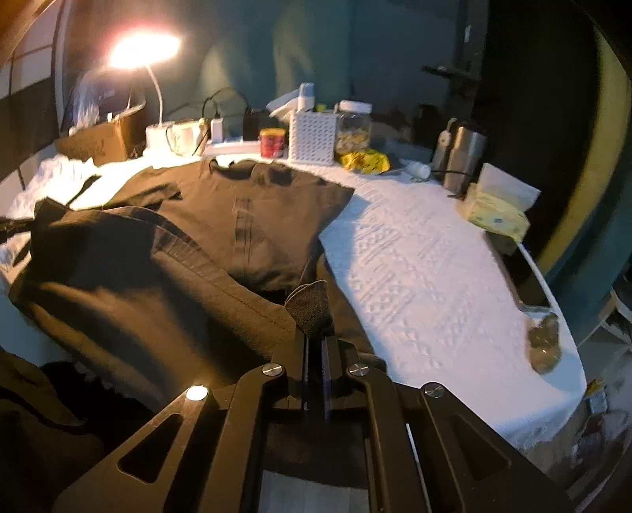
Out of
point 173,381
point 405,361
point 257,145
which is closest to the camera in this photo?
point 173,381

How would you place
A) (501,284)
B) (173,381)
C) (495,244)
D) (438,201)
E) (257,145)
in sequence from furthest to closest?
(257,145)
(438,201)
(495,244)
(501,284)
(173,381)

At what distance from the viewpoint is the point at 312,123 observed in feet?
1.424

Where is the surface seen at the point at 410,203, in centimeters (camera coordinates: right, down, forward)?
(16.6, -9.2, 39.1)

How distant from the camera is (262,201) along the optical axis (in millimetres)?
323

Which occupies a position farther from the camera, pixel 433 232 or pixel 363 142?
pixel 363 142

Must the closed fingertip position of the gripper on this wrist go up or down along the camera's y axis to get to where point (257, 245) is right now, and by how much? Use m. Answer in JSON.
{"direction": "up", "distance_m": 0.049}

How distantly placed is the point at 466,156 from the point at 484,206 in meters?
0.140

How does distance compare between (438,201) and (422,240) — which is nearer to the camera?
(422,240)

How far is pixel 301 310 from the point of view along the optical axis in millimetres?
103

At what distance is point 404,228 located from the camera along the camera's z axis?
0.327m

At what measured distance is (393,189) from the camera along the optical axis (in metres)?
0.428

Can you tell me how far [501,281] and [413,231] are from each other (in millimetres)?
149

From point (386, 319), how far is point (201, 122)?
0.557 meters

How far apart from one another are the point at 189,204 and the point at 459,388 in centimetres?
40.3

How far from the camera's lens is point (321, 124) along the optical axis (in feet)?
1.425

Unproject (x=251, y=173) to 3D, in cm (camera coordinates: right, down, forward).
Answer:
(-10.9, -14.5, 39.3)

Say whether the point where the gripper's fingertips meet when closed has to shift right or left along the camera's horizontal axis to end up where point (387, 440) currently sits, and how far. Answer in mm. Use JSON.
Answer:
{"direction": "right", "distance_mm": 17}

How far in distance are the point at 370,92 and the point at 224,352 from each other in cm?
64.7

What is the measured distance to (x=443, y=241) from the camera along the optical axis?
0.314 meters

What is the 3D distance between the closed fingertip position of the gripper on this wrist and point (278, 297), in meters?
0.094

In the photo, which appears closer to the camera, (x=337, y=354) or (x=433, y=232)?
(x=337, y=354)

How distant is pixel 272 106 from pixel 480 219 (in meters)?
0.491

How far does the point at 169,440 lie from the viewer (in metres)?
0.045

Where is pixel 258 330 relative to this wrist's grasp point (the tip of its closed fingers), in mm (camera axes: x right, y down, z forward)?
(-36, 9, 14)

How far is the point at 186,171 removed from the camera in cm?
42.3

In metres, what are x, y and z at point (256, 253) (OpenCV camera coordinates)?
(-0.058, -0.003, 0.239)
